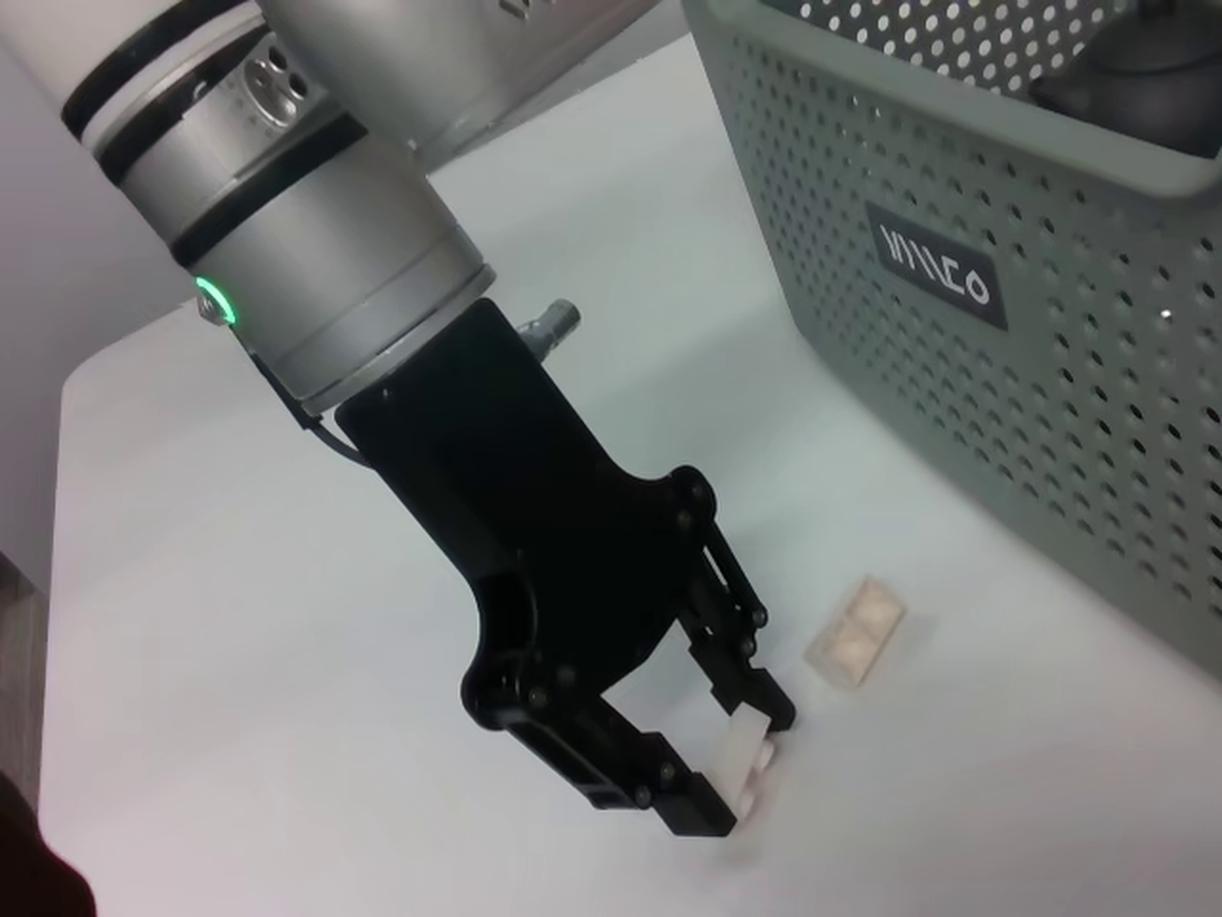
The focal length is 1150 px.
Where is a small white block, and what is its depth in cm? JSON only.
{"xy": [842, 654], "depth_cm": 34.2}
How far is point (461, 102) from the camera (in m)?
0.209
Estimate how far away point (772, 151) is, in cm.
36.6
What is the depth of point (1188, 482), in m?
0.255
